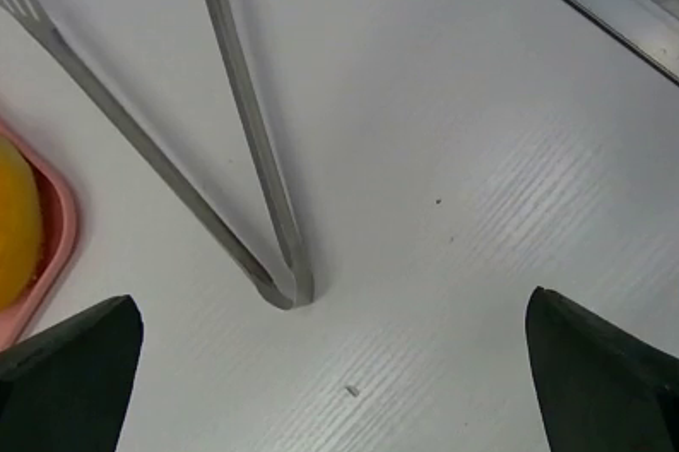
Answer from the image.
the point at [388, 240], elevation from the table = 0 cm
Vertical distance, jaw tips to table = 16 cm
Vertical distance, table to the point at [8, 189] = 3 cm
